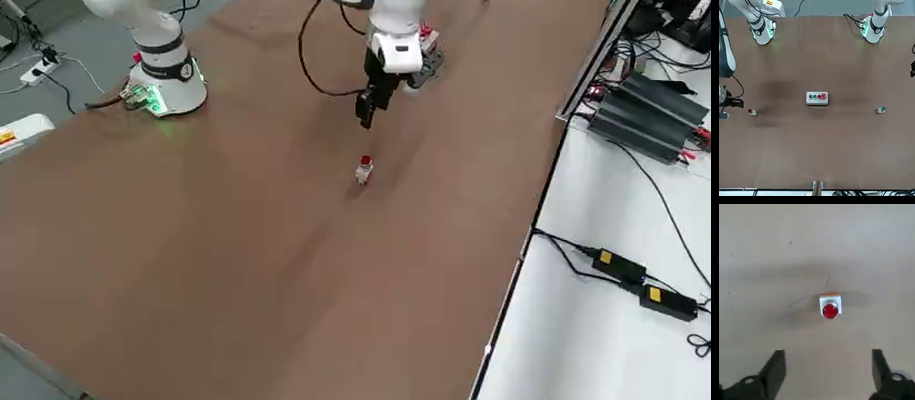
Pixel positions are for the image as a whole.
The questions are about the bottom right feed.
The red switch at column 831, row 310 lies ahead of the gripper tips, along the gripper axis, by 14.8cm.
